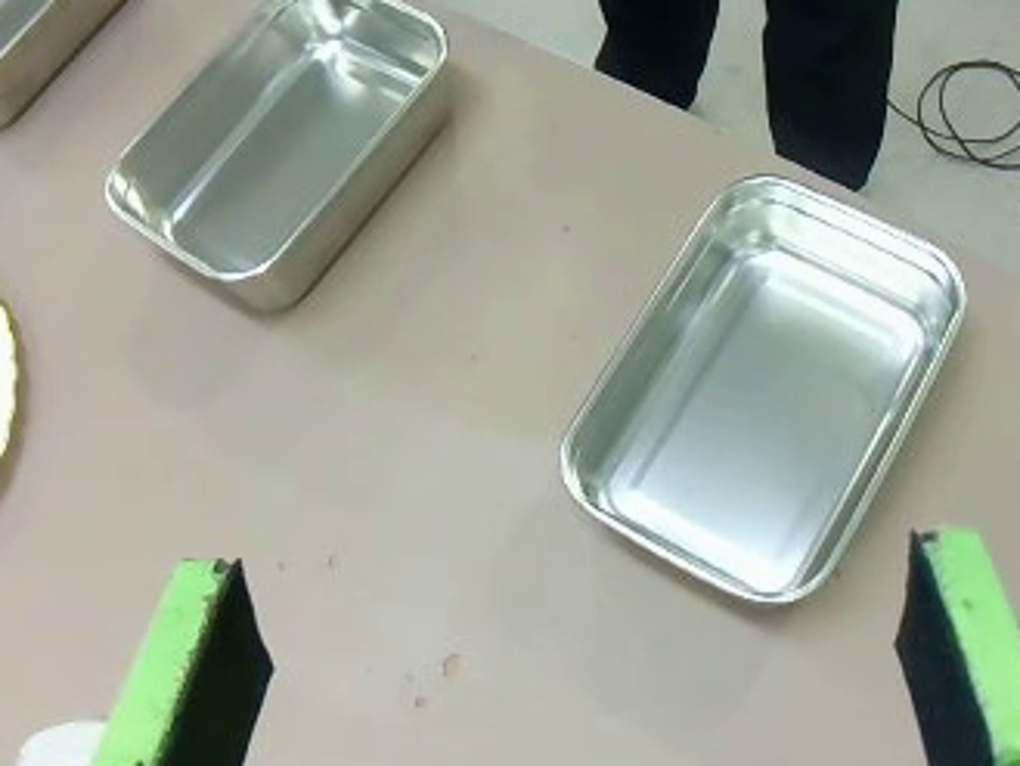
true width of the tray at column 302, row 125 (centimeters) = 18.9
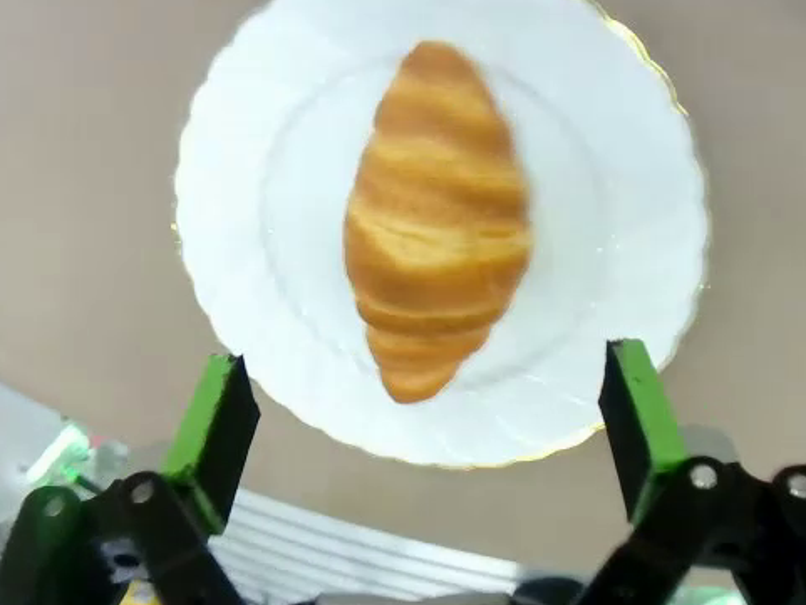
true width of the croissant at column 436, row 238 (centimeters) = 6.5
